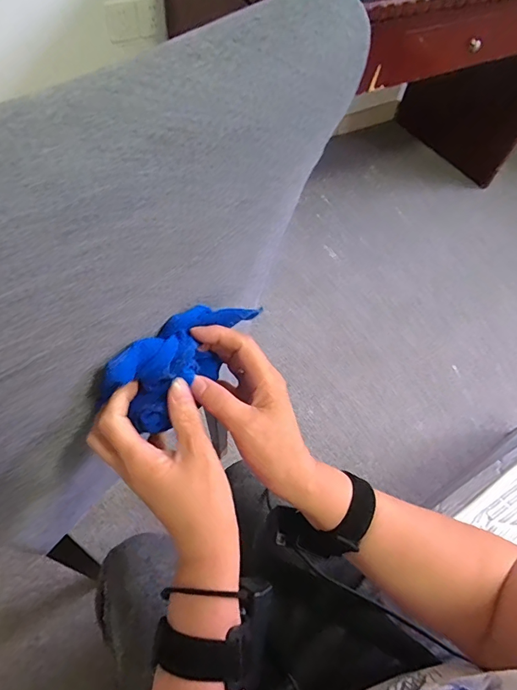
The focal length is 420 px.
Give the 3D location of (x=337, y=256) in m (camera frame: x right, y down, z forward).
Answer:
(0.273, -0.306, 1.464)

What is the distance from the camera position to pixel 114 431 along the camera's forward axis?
0.932ft

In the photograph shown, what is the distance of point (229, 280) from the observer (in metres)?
0.351

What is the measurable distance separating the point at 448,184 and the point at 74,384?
1747mm

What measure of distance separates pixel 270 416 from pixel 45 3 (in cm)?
186.8

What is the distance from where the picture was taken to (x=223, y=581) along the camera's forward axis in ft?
0.908

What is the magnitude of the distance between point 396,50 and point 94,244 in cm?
109.1

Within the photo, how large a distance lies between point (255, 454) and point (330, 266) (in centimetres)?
120.7

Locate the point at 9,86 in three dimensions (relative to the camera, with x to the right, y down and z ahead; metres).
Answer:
(-0.919, -0.955, 1.560)

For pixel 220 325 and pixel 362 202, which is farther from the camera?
pixel 362 202

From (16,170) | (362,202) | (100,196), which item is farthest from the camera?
(362,202)

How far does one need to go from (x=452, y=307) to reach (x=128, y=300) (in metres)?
1.355

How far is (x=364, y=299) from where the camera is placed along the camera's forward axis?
4.524 ft

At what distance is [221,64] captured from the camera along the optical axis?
20.0 centimetres

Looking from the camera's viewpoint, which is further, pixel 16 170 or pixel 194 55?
pixel 194 55

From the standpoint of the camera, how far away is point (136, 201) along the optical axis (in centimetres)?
18.9

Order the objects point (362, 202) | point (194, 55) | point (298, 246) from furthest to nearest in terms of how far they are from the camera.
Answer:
1. point (362, 202)
2. point (298, 246)
3. point (194, 55)

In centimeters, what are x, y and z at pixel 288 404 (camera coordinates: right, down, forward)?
(2.3, 4.6, 32.5)

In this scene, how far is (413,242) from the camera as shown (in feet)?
4.998

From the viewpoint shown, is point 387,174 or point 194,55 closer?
point 194,55

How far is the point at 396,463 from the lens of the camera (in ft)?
3.591

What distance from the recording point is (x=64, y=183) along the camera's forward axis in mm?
163

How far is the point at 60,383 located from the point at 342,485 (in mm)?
218
